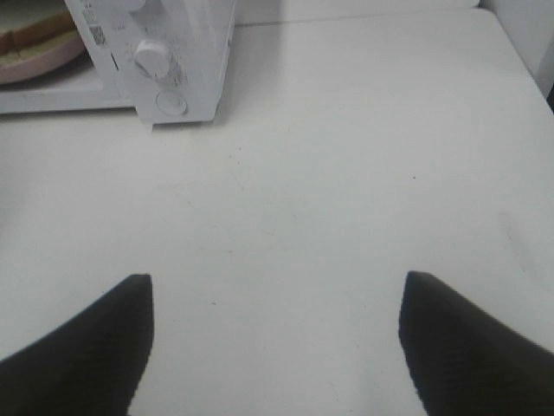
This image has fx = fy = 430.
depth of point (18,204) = 49.5 centimetres
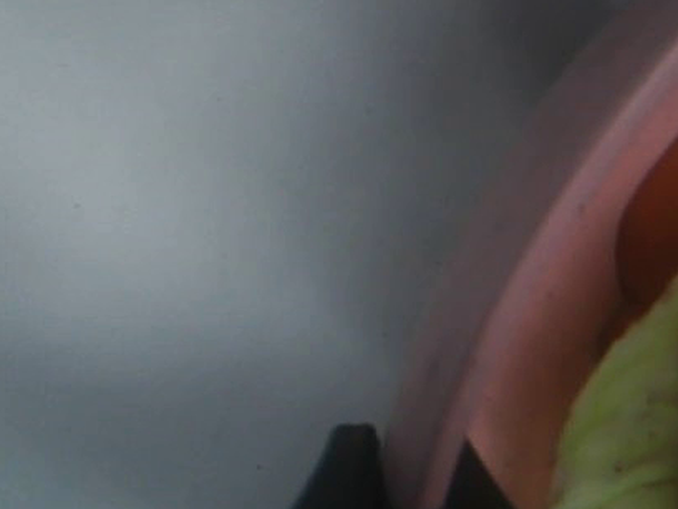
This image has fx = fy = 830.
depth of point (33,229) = 18.7 centimetres
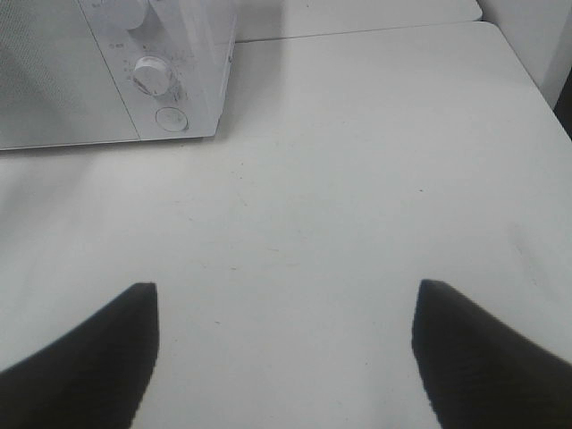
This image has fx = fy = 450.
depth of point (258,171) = 51.1 centimetres
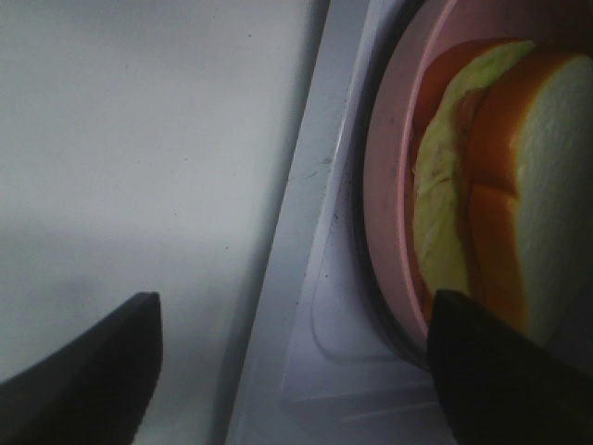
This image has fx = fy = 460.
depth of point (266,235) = 24.5 centimetres
